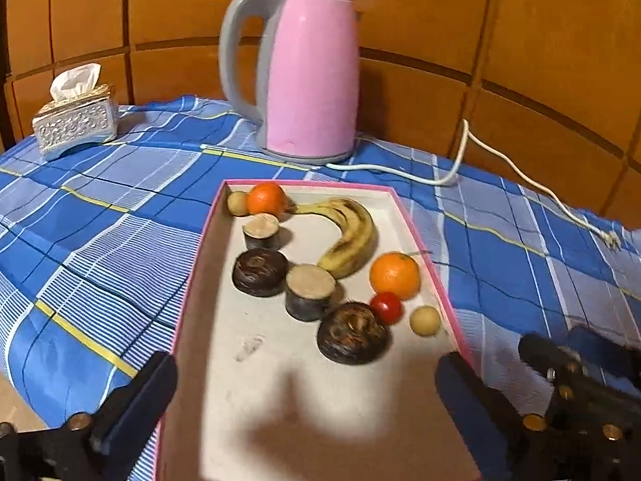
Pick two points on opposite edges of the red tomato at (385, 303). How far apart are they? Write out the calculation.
Actual size ≈ 2.5 cm
Endpoints: (378, 293), (398, 320)
Size in pixels = √((398 − 378)² + (320 − 293)²) = 34 px
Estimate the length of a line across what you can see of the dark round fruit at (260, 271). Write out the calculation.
Actual size ≈ 4.0 cm
Endpoints: (254, 296), (266, 248)
Size in pixels = √((266 − 254)² + (296 − 248)²) = 49 px
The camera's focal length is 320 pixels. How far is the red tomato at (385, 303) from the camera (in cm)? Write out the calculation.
Distance = focal length × actual size / size in pixels = 320 × 2.5 / 34 = 23.5 cm
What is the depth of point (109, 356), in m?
0.19
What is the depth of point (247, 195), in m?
0.30
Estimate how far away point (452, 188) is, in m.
0.43
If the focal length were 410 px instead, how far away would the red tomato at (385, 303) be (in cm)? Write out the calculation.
Distance = focal length × actual size / size in pixels = 410 × 2.5 / 34 = 30.1 cm
